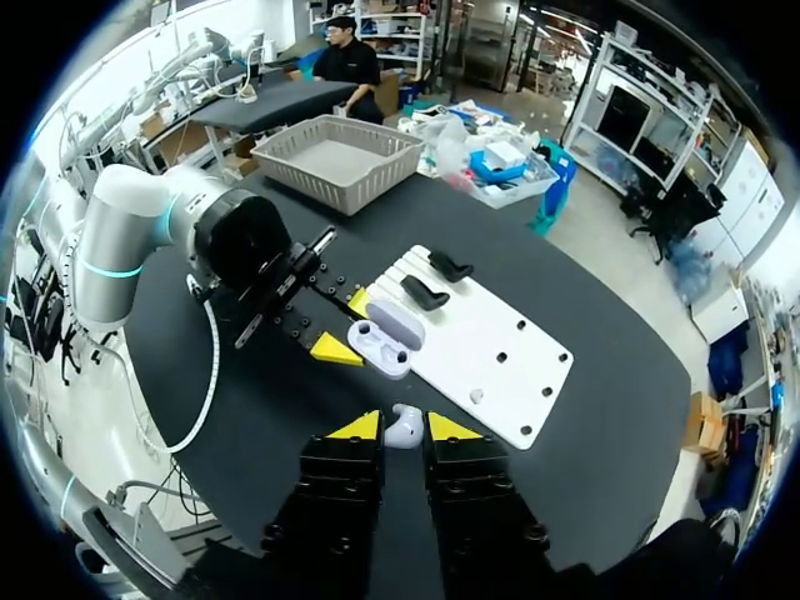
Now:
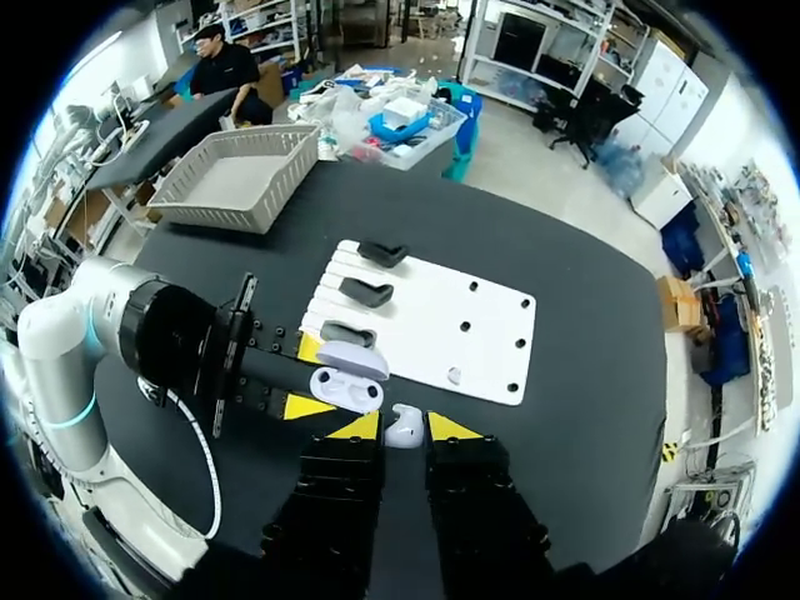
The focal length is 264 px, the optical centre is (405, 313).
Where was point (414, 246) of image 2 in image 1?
[478, 270]
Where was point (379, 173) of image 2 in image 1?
[468, 200]
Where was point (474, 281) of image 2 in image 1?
[522, 321]
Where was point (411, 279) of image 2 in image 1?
[467, 298]
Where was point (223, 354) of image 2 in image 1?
[280, 280]
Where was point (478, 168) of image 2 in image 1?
[558, 234]
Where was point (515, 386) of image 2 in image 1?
[529, 430]
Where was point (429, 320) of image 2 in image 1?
[471, 339]
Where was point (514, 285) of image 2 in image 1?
[558, 338]
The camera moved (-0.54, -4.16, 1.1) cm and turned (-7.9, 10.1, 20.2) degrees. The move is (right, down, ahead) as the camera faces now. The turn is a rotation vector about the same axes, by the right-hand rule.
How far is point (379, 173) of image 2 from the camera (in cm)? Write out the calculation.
In image 1: (468, 200)
Lens distortion: too large to triangulate
Estimated depth ≈ 44.4 cm
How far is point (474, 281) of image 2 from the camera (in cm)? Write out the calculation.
In image 1: (522, 321)
Lens distortion: too large to triangulate
Estimated depth ≈ 34.6 cm
